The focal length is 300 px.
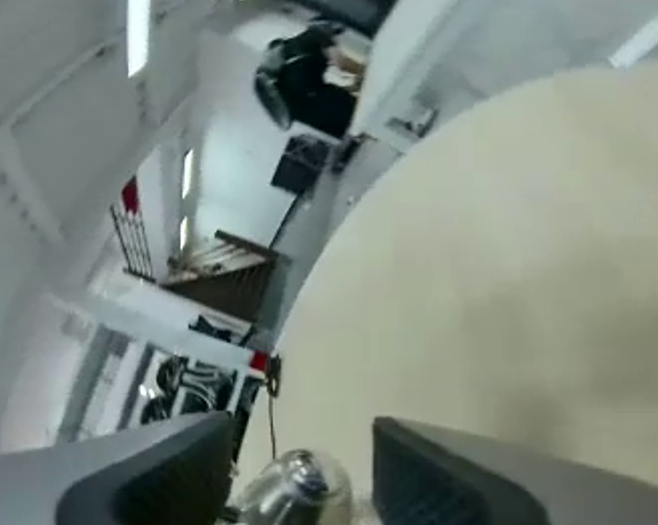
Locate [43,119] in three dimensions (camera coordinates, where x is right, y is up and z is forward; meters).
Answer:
(-2.415, 1.267, 1.814)

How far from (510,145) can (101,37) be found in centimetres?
349.0

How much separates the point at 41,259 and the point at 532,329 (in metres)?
3.57

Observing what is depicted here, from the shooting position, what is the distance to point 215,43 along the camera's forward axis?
3632 millimetres

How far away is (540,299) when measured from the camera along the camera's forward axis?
0.466ft

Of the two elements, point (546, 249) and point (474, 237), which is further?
point (474, 237)

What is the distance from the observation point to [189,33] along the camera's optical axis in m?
3.48

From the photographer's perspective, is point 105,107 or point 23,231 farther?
point 105,107

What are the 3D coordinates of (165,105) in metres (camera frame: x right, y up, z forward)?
(-2.272, 2.260, 3.653)

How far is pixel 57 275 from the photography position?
2251 millimetres

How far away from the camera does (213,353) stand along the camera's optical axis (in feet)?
8.11

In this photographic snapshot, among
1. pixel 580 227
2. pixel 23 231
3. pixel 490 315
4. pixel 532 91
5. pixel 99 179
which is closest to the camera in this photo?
pixel 580 227

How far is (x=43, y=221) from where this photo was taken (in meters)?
2.16

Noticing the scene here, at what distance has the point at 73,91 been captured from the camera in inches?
79.76

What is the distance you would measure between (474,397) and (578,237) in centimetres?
10.3

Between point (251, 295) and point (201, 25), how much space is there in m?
4.25

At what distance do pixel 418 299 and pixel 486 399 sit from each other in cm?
10.5

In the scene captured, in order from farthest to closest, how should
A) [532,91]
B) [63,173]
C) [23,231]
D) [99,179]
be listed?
[99,179]
[63,173]
[23,231]
[532,91]

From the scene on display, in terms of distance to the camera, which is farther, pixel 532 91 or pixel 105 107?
pixel 105 107

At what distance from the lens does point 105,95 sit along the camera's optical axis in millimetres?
2549

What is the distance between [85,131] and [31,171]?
2.686ft

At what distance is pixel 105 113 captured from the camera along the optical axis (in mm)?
2709

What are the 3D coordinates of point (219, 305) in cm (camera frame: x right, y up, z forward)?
(-179.4, -71.1, 473.4)
